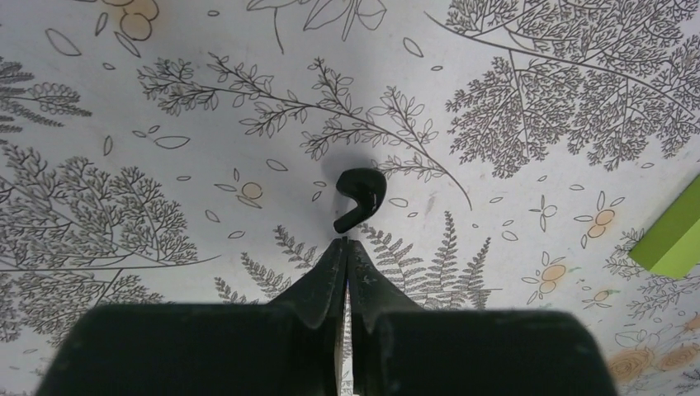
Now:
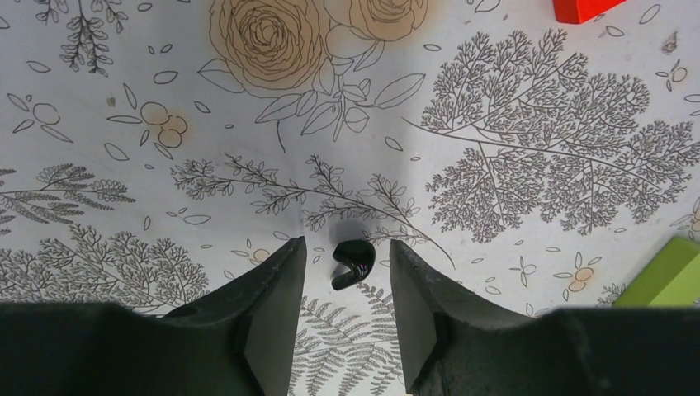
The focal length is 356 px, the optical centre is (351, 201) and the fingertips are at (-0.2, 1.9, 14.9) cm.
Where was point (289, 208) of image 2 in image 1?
[286, 128]
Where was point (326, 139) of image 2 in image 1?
[334, 36]
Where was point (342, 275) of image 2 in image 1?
[347, 215]
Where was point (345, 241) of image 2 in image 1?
[352, 170]
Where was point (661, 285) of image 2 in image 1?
[679, 232]
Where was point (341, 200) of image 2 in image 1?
[348, 120]
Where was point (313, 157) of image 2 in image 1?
[317, 62]
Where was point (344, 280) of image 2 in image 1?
[349, 219]
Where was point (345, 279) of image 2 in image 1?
[350, 218]
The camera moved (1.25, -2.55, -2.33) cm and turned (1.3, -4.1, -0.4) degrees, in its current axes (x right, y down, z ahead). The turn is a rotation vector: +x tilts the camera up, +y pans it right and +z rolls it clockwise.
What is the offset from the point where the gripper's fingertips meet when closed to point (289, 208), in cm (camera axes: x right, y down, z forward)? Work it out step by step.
In image 1: (286, 128)
Lens distortion: small
With the camera's turn undone = (286, 128) rotated by (-1.3, 4.1, 0.4) degrees = (313, 137)
Parallax in y = 137 - 208 = -71 px
Pixels from centre = 137 - 201 = -64 px
Depth = (focal length * move down - pixels from centre * move ahead) / parallax = (356 * (-2.55) - (-64) * (-2.33)) / (-71) = (-907.8 - 149.12) / (-71) = -1056.92 / (-71) = 14.9 cm
Right of the camera = (x - centre x) * depth / focal length = (289 - 351) * 14.9 / 356 = -2.6 cm
Down from the camera = (y - centre y) * depth / focal length = (208 - 201) * 14.9 / 356 = 0.3 cm
From the fingertips = (right, down, depth) - fingertips = (-2.6, 0.3, 14.9) - (-0.2, 1.9, 14.9) = (-2.4, -1.6, 0.0) cm
Between the fingers? maybe
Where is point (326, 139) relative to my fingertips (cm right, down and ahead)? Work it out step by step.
In image 1: (334, 36)
Lens distortion: small
With the camera's turn undone = (334, 36) rotated by (-1.3, 4.1, 0.4) degrees = (361, 46)
Parallax in y = 46 - 139 = -93 px
Pixels from centre = 46 - 201 = -155 px
Depth = (focal length * move down - pixels from centre * move ahead) / parallax = (356 * (-2.55) - (-155) * (-2.33)) / (-93) = (-907.8 - 361.15) / (-93) = -1268.95 / (-93) = 13.6 cm
Right of the camera = (x - centre x) * depth / focal length = (326 - 351) * 13.6 / 356 = -1.0 cm
Down from the camera = (y - centre y) * depth / focal length = (139 - 201) * 13.6 / 356 = -2.4 cm
From the fingertips = (right, down, depth) - fingertips = (-1.0, -2.4, 13.6) - (-0.2, 1.9, 14.9) = (-0.8, -4.3, -1.3) cm
Between the fingers? no
